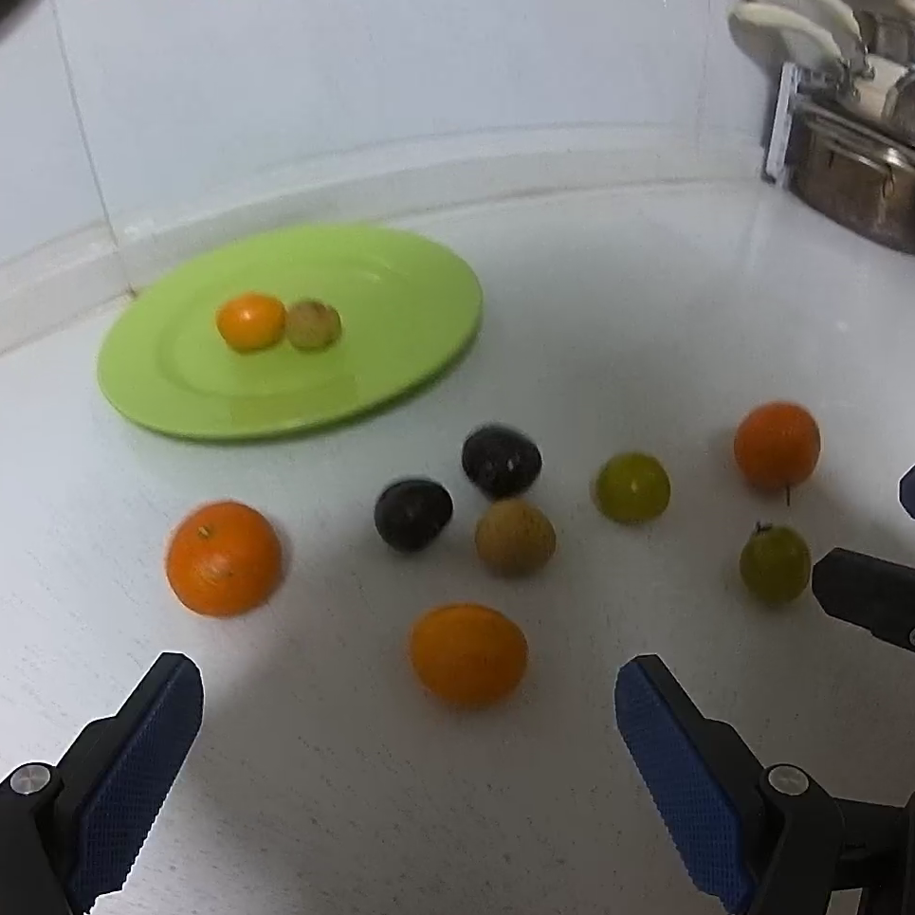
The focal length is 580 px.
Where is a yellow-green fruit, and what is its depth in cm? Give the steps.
Pixel: (633, 490)
Opposite edges: (632, 452), (632, 523)
Apparent size = 523 − 452 = 71 px
Physical size ≈ 2.6 cm
Distance from the camera = focal length × physical size ÷ apparent size = 580 × 2.6 ÷ 71 = 21.2 cm
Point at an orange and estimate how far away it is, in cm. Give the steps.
Pixel: (223, 568)
Opposite edges: (198, 509), (248, 610)
Apparent size = √((248 − 198)² + (610 − 509)²) = 113 px
Physical size ≈ 3.8 cm
Distance from the camera = focal length × physical size ÷ apparent size = 580 × 3.8 ÷ 113 = 19.5 cm
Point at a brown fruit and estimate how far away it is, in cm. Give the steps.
Pixel: (518, 541)
Opposite edges: (486, 512), (542, 567)
Apparent size = √((542 − 486)² + (567 − 512)²) = 78 px
Physical size ≈ 2.7 cm
Distance from the camera = focal length × physical size ÷ apparent size = 580 × 2.7 ÷ 78 = 20.1 cm
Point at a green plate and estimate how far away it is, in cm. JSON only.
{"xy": [407, 298], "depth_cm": 31.9}
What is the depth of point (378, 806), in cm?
15.3
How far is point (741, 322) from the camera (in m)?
0.313
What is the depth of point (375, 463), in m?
0.245
